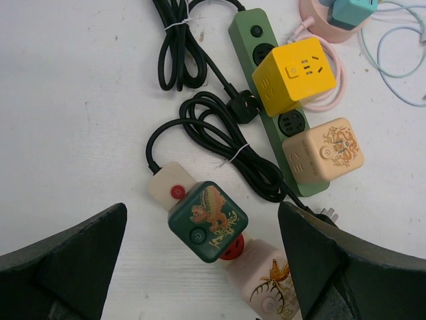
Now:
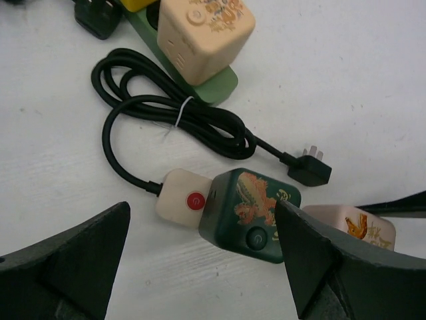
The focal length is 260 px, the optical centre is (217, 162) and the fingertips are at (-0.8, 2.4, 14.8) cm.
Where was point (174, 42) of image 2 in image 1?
[300, 157]
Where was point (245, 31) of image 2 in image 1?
[355, 168]
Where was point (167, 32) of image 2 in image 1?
[297, 148]
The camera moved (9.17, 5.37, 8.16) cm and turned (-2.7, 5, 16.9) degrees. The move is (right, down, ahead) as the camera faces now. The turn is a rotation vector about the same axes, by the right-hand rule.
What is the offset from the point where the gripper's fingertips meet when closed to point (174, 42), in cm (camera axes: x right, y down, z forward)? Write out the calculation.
In image 1: (300, 157)
Lens distortion: small
With the camera's turn undone = (300, 157) rotated by (2.7, -5, -16.9) degrees = (270, 125)
Parallax in x = 270 - 174 = 96 px
Pixels from centre = 270 - 217 = 53 px
Depth = (focal length * move right - pixels from centre * move ahead) / parallax = (260 * 9.17 - 53 * 8.16) / 96 = (2384.2 - 432.48) / 96 = 1951.72 / 96 = 20.3 cm
Right of the camera = (x - centre x) * depth / focal length = (174 - 217) * 20.3 / 260 = -3.4 cm
Down from the camera = (y - centre y) * depth / focal length = (42 - 162) * 20.3 / 260 = -9.4 cm
Offset = (right, down, depth) - fingertips = (-3.4, -9.4, 20.3) - (-0.8, 2.4, 14.8) = (-2.6, -11.8, 5.5) cm
Between the fingers? no
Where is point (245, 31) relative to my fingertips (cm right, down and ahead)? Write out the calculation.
In image 1: (355, 168)
Lens distortion: small
With the camera's turn undone = (355, 168) rotated by (2.7, -5, -16.9) degrees = (322, 120)
Parallax in y = 120 - 31 = 89 px
Pixels from centre = 120 - 162 = -42 px
Depth = (focal length * move down - pixels from centre * move ahead) / parallax = (260 * 5.37 - (-42) * 8.16) / 89 = (1396.2 - (-342.72)) / 89 = 1738.92 / 89 = 19.5 cm
Right of the camera = (x - centre x) * depth / focal length = (245 - 217) * 19.5 / 260 = 2.1 cm
Down from the camera = (y - centre y) * depth / focal length = (31 - 162) * 19.5 / 260 = -9.8 cm
Offset = (right, down, depth) - fingertips = (2.1, -9.8, 19.5) - (-0.8, 2.4, 14.8) = (2.9, -12.2, 4.7) cm
Between the fingers? no
